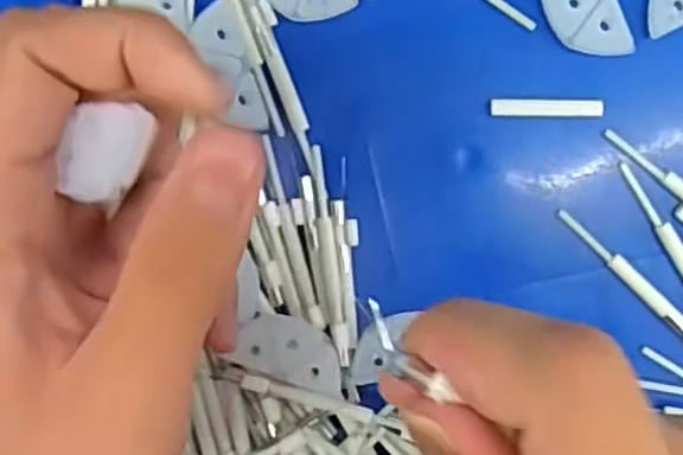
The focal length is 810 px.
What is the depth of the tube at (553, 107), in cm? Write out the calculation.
Edge pixels: (489, 108), (604, 108)
Physical span ≈ 3.5 cm
Apparent span = 604 − 489 = 115 px
Depth = focal length × physical span ÷ apparent span = 810 × 3.5 ÷ 115 = 24.7 cm
